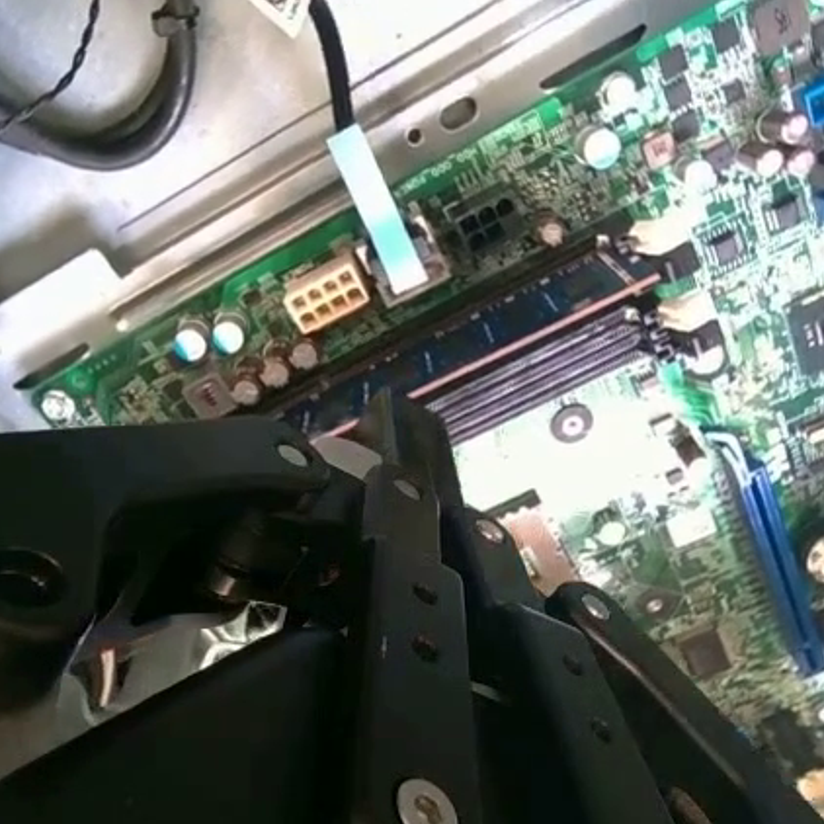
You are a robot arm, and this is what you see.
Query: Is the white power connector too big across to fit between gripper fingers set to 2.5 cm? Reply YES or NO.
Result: NO
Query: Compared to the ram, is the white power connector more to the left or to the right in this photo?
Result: Left
